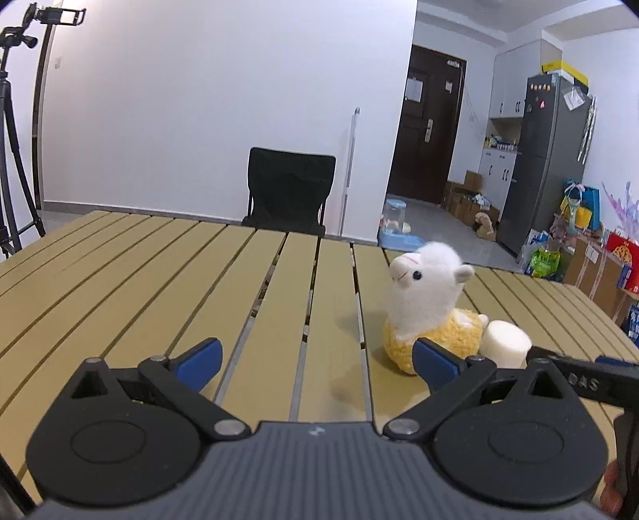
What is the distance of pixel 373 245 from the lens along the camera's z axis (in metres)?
1.794

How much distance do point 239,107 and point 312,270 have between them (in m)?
1.473

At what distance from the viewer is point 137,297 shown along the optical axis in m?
0.299

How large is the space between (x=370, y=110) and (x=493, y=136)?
2.929 metres

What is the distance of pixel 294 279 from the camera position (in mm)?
398

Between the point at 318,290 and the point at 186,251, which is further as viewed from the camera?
the point at 186,251

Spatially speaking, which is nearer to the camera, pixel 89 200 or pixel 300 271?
pixel 300 271

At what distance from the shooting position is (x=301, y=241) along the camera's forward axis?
1.704 feet

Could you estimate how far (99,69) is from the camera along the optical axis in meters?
1.330

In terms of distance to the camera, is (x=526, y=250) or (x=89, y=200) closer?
(x=89, y=200)

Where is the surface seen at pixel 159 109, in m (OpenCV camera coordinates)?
(-0.997, -0.992, 1.483)

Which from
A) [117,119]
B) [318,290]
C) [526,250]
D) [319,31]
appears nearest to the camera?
[318,290]

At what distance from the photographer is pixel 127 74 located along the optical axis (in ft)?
4.487

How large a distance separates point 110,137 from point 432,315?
223.9 centimetres

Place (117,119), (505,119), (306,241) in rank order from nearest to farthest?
(306,241) < (117,119) < (505,119)

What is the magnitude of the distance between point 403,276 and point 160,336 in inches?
8.95

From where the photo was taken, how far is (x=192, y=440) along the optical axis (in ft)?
0.169

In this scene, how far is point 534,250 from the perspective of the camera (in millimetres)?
1970

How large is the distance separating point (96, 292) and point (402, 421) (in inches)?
14.43

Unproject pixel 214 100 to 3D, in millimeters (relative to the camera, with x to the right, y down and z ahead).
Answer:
(-612, -976, 1468)

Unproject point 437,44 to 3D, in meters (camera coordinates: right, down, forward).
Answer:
(1.580, -2.980, 2.925)

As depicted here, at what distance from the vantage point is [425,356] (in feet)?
0.390

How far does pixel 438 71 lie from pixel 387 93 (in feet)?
8.622
